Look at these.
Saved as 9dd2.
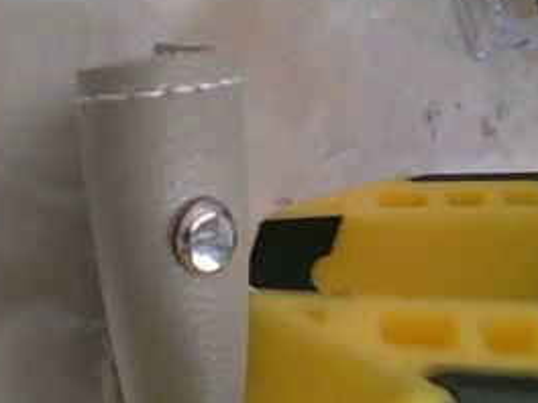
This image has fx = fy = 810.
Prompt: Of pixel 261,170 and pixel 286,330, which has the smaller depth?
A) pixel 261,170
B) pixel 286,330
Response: B)

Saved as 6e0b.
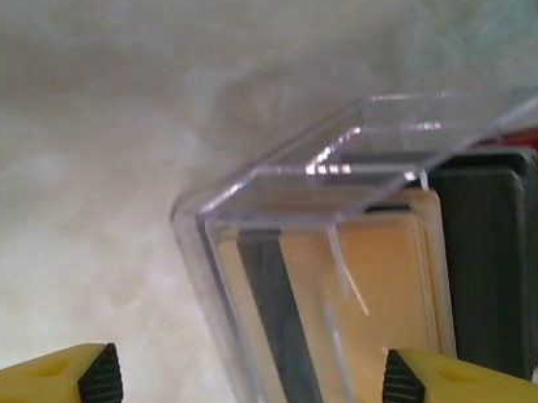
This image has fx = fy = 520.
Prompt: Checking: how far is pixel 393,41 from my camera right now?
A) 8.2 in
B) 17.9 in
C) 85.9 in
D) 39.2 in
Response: A)

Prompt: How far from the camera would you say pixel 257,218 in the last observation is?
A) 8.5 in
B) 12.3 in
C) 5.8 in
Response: C)

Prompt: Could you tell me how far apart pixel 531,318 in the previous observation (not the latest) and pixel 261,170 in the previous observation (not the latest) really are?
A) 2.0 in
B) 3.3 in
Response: B)

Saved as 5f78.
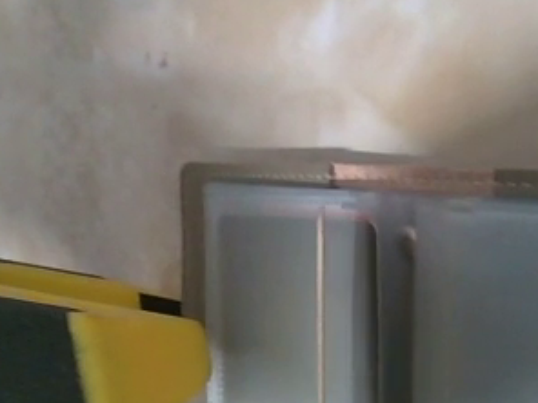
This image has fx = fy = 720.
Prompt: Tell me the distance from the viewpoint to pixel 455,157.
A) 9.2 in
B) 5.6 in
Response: B)

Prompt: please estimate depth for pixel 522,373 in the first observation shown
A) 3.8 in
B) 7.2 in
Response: A)

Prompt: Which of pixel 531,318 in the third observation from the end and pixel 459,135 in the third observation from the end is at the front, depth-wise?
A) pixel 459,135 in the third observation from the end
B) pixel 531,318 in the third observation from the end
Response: B)

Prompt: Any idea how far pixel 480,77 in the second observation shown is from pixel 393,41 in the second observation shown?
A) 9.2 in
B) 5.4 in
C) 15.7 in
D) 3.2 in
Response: D)

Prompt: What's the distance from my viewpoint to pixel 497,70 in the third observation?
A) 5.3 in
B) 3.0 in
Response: A)

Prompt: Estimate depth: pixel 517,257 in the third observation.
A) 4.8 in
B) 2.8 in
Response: A)

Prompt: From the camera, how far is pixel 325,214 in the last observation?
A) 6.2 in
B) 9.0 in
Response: A)

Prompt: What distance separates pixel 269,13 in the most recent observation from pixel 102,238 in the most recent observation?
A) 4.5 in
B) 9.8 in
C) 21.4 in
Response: A)

